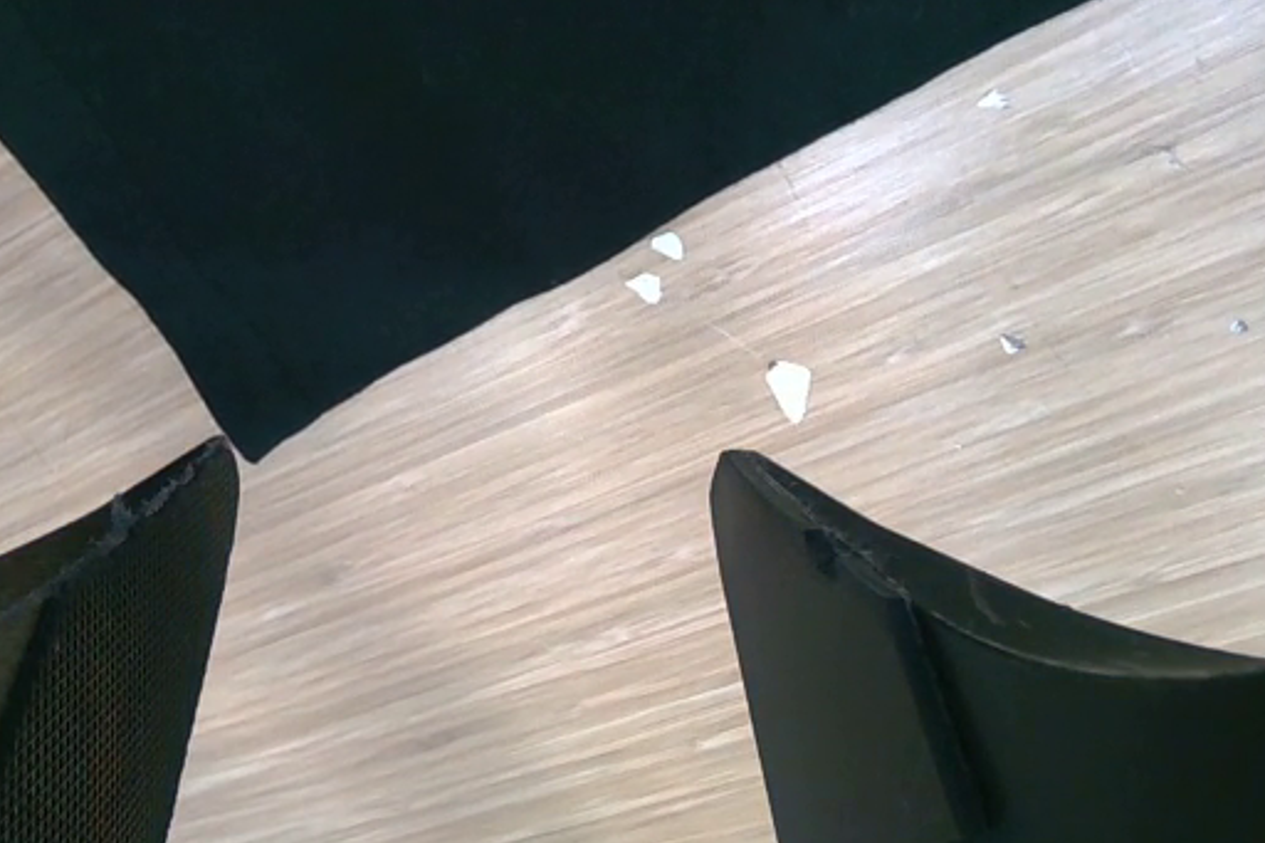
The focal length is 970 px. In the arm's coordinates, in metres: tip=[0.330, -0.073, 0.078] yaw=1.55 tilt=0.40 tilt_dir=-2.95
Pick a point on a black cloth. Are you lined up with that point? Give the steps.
Black cloth: at (361, 40)
Spot straight below the gripper: (511, 291)
Gap right in the image ≈ -0.029 m
Gap up in the image ≈ 0.052 m
Image right, in the arm's axes = (cos(yaw), sin(yaw)) = (cos(1.55), sin(1.55)) = (0.021, 1.000)
Image up, in the arm's axes = (-sin(yaw), cos(yaw)) = (-1.000, 0.021)
Move = gap right * image right + gap up * image up = -0.029 * (0.021, 1.000) + 0.052 * (-1.000, 0.021) = (-0.053, -0.028) m
Goal = tip + move = (0.330, -0.073) + (-0.053, -0.028) = (0.277, -0.101) m
Distance to move = sqrt((-0.053)^2 + (-0.028)^2) = 0.060 m
Lined up (within 0.02 m)? 0.060 >= 0.02, so no
